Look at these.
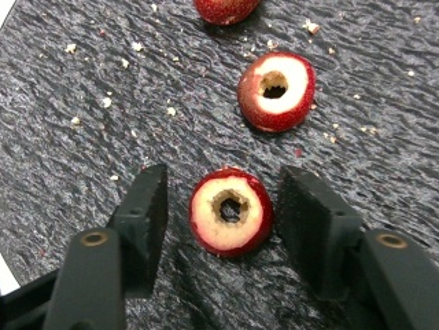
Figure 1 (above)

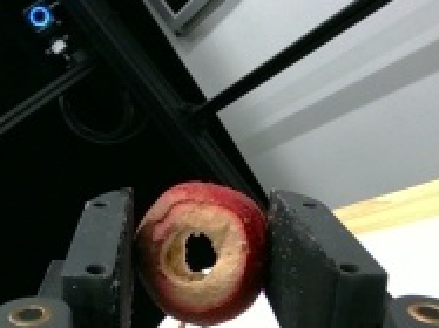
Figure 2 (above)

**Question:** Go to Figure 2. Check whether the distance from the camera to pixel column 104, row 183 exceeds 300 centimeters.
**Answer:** no

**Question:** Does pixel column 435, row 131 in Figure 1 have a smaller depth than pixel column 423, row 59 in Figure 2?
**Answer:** yes

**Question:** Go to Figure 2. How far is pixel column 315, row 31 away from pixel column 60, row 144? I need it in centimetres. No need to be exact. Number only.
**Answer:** 75

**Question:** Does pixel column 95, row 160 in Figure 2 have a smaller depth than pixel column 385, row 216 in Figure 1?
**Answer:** no

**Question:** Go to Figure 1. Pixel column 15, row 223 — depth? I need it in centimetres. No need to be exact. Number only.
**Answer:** 12

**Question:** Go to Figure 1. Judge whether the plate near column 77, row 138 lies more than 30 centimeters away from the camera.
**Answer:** no

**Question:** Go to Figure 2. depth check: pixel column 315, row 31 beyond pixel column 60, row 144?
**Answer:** no

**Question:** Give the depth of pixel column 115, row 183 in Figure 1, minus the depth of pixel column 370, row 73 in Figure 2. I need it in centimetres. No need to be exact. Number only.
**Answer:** -147

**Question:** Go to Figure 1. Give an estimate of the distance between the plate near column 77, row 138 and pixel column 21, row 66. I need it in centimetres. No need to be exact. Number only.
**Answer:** 4

